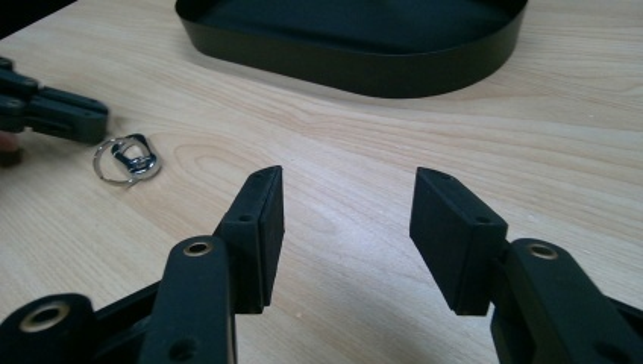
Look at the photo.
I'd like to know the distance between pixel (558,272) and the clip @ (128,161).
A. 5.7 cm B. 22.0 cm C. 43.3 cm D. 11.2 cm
B
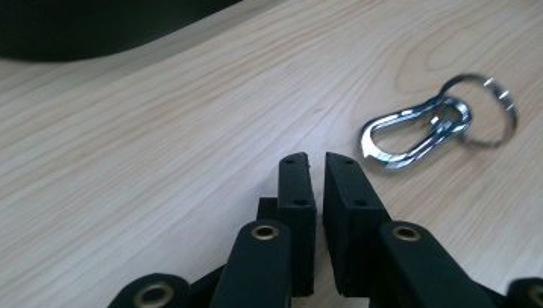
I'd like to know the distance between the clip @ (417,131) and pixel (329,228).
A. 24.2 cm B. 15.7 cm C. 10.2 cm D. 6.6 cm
D
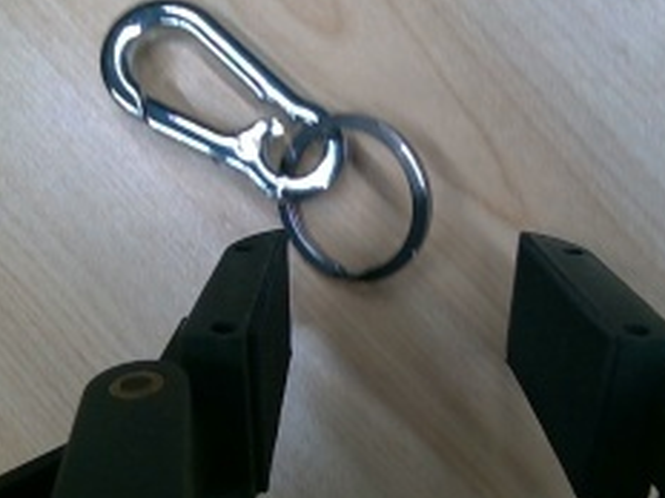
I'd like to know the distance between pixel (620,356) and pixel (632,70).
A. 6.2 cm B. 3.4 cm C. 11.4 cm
A
